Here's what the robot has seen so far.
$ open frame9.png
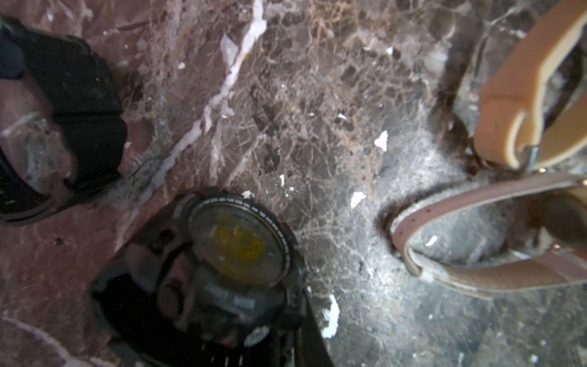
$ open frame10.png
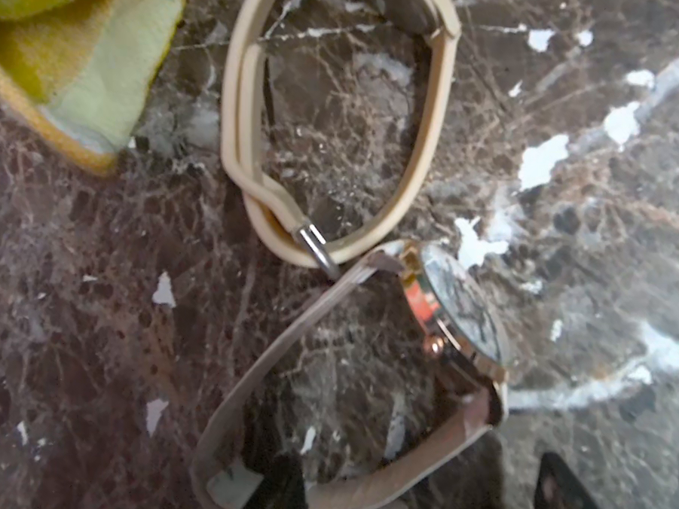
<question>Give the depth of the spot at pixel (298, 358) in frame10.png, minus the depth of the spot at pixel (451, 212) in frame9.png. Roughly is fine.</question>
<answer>0.05 meters</answer>
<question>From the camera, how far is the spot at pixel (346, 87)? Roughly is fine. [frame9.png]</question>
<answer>Approximately 0.10 meters</answer>
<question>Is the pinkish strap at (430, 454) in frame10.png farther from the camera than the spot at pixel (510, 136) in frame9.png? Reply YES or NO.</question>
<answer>YES</answer>
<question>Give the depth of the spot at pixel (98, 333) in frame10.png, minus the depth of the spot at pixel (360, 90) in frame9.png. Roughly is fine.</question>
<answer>0.05 meters</answer>
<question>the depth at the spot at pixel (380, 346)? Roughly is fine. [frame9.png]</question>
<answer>Approximately 0.10 meters</answer>
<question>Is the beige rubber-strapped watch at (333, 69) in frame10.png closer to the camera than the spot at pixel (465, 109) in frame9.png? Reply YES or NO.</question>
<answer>NO</answer>
